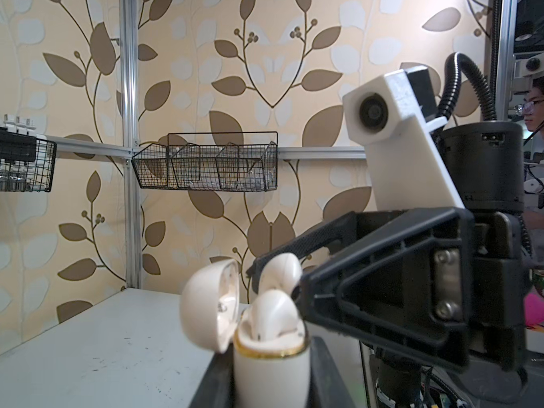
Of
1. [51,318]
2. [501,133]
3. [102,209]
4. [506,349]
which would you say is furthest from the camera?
[102,209]

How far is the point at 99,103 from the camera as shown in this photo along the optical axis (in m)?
0.76

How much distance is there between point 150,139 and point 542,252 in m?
1.52

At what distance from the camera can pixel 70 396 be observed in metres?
0.44

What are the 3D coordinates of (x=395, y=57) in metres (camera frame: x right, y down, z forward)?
(0.313, -0.349, 0.674)

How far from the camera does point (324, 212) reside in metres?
0.75

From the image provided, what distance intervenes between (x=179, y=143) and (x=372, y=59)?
23.54 inches

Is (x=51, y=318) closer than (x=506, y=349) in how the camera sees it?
No

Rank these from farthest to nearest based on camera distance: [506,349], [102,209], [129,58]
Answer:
[129,58] > [102,209] > [506,349]

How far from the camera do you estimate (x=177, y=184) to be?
761mm

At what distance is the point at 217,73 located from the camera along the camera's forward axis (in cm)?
79.4

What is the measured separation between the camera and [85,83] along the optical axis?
2.378 feet

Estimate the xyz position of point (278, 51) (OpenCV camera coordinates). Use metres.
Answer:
(0.017, -0.401, 0.747)

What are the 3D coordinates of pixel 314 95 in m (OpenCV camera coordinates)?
(0.117, -0.280, 0.729)

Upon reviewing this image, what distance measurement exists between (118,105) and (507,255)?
38.17 inches

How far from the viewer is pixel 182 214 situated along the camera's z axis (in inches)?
34.00

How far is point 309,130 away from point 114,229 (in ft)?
2.15

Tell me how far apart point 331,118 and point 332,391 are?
2.370ft

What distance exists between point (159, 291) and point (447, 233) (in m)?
0.93

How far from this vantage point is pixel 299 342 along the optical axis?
7.2 centimetres

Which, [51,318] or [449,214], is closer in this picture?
[449,214]

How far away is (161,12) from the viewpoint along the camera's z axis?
0.83 m

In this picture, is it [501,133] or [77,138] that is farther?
[77,138]
